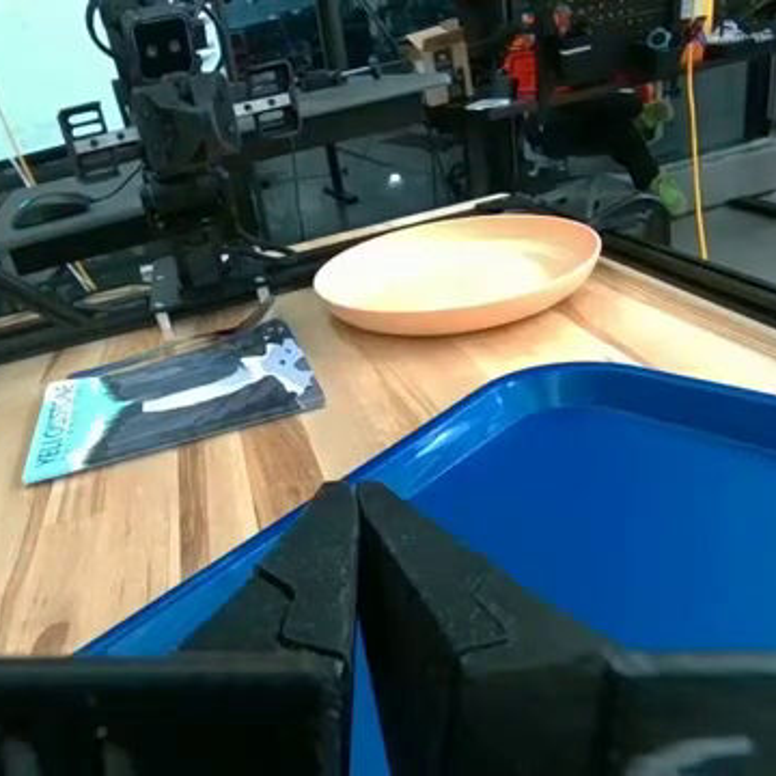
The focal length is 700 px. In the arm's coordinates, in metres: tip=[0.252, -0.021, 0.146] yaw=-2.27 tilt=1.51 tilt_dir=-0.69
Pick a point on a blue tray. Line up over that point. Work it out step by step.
Blue tray: at (727, 518)
Where the gripper would land: below the picture
Error right in the picture ≈ 0.157 m
Error up in the picture ≈ 0.170 m
Picture right, in the arm's axes = (cos(yaw), sin(yaw)) = (cos(-2.27), sin(-2.27)) = (-0.644, -0.765)
Picture up, in the arm's axes = (-sin(yaw), cos(yaw)) = (0.765, -0.644)
Move = error right × picture right + error up × picture up = 0.157 × (-0.644, -0.765) + 0.170 × (0.765, -0.644) = (0.029, -0.230) m
New position = tip + move = (0.252, -0.021) + (0.029, -0.230) = (0.281, -0.251) m
Distance to move = √(0.029² + (-0.230)²) = 0.232 m
Lined up already (within 0.02 m)? 0.232 ≥ 0.02, so no
